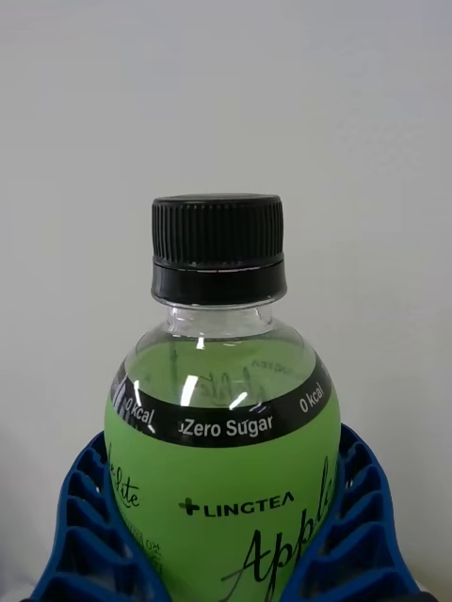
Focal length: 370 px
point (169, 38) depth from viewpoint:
236 mm
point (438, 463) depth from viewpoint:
212 mm
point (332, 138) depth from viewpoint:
202 mm
